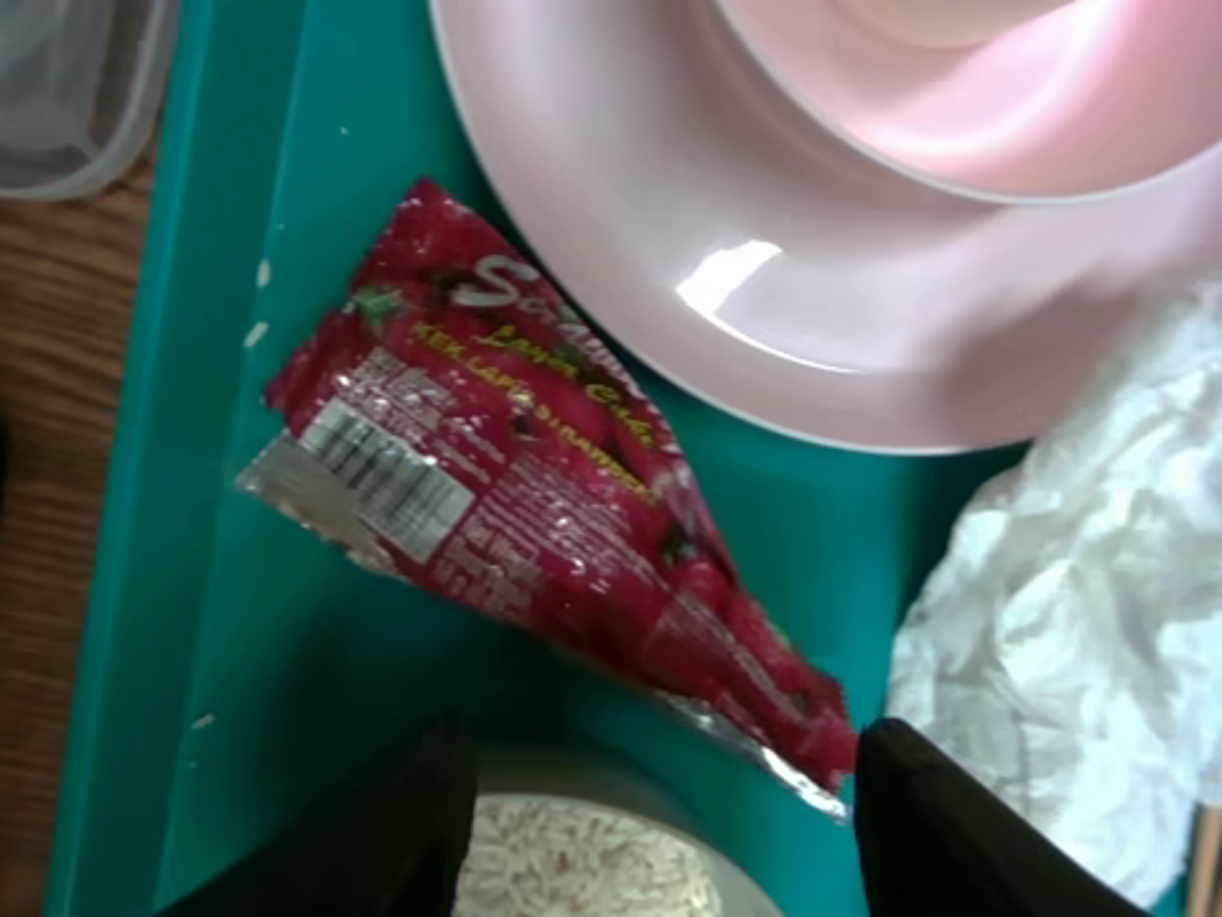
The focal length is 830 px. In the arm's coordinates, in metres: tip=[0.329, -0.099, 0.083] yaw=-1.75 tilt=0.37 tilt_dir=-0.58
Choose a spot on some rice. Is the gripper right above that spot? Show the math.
Rice: pixel (574, 862)
Spot straight below the gripper: (615, 593)
Gap right in the picture ≈ -0.009 m
Gap up in the picture ≈ -0.065 m
Picture right, in the arm's axes = (cos(yaw), sin(yaw)) = (cos(-1.75), sin(-1.75)) = (-0.178, -0.984)
Picture up, in the arm's axes = (-sin(yaw), cos(yaw)) = (0.984, -0.178)
Move = gap right · picture right + gap up · picture up = -0.009 · (-0.178, -0.984) + (-0.065) · (0.984, -0.178) = (-0.062, 0.020) m
New position = tip + move = (0.329, -0.099) + (-0.062, 0.020) = (0.267, -0.079) m
Length of the move = √((-0.062)² + 0.020²) = 0.065 m
Lined up (within 0.02 m)? 0.065 ≥ 0.02, so no
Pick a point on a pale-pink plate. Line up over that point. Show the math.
Pale-pink plate: pixel (884, 314)
Spot straight below the gripper: (615, 593)
Gap right in the picture ≈ 0.058 m
Gap up in the picture ≈ 0.055 m
Picture right, in the arm's axes = (cos(yaw), sin(yaw)) = (cos(-1.75), sin(-1.75)) = (-0.178, -0.984)
Picture up, in the arm's axes = (-sin(yaw), cos(yaw)) = (0.984, -0.178)
Move = gap right · picture right + gap up · picture up = 0.058 · (-0.178, -0.984) + 0.055 · (0.984, -0.178) = (0.044, -0.067) m
New position = tip + move = (0.329, -0.099) + (0.044, -0.067) = (0.373, -0.166) m
Length of the move = √(0.044² + (-0.067)²) = 0.080 m
Already lined up (within 0.02 m)? 0.080 ≥ 0.02, so no
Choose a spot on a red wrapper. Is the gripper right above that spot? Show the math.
Red wrapper: pixel (477, 457)
Spot straight below the gripper: (615, 593)
Gap right in the picture ≈ -0.027 m
Gap up in the picture ≈ 0.026 m
Picture right, in the arm's axes = (cos(yaw), sin(yaw)) = (cos(-1.75), sin(-1.75)) = (-0.178, -0.984)
Picture up, in the arm's axes = (-sin(yaw), cos(yaw)) = (0.984, -0.178)
Move = gap right · picture right + gap up · picture up = -0.027 · (-0.178, -0.984) + 0.026 · (0.984, -0.178) = (0.030, 0.022) m
New position = tip + move = (0.329, -0.099) + (0.030, 0.022) = (0.359, -0.077) m
Length of the move = √(0.030² + 0.022²) = 0.037 m
Lined up (within 0.02 m)? 0.037 ≥ 0.02, so no
